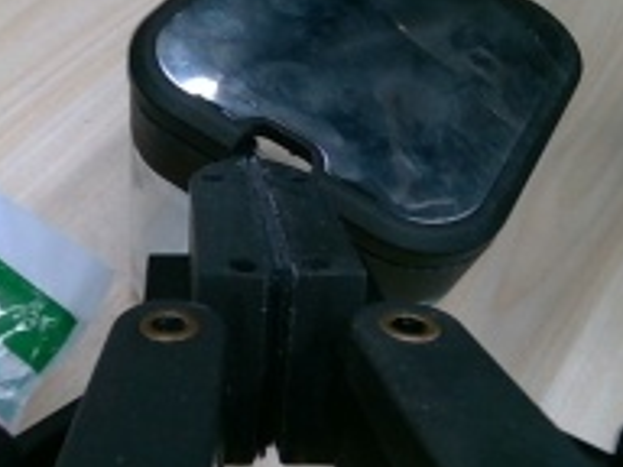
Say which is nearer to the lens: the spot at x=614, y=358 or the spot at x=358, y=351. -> The spot at x=358, y=351.
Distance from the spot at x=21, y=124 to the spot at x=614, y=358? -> 7.6 inches.
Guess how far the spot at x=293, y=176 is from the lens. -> 3.9 inches.
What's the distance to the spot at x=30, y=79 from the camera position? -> 8.8 inches.
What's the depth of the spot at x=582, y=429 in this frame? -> 8.1 inches.
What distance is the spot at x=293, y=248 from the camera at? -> 3.3 inches.
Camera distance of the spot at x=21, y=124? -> 8.4 inches.
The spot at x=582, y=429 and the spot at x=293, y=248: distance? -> 6.0 inches.
